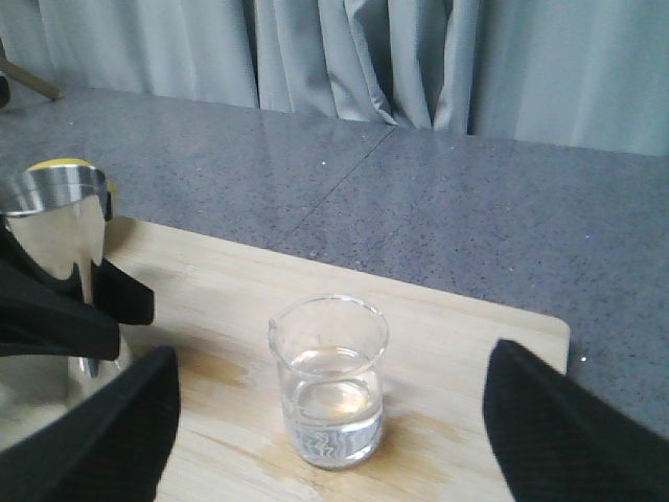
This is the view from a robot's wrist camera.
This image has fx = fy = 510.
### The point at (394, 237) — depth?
41.3 cm

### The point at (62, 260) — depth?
21.1 cm

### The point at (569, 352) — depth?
30.0 cm

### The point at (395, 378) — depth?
26.3 cm

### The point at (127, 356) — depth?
26.2 cm

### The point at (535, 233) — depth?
41.3 cm

